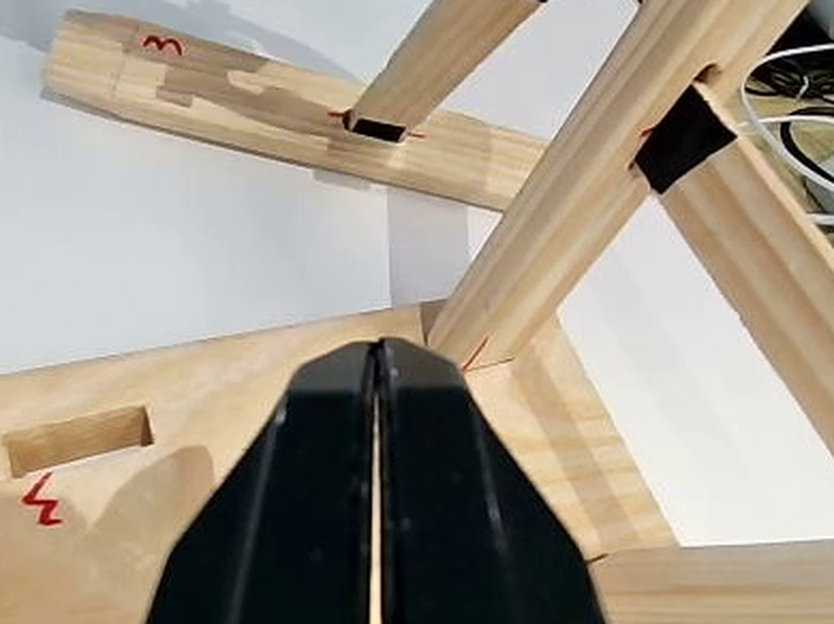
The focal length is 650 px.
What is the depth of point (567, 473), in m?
0.229
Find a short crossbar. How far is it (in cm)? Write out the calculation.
Location: (443, 33)
Endpoints: (427, 4), (490, 52)
Span in the image = sqrt((490 - 427)^2 + (52 - 4)^2) = 79 px
Real span: about 2.8 cm
Depth = focal length * real span / span in the image = 650 * 2.8 / 79 = 23.0 cm
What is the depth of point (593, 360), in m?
0.298
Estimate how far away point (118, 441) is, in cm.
18.7
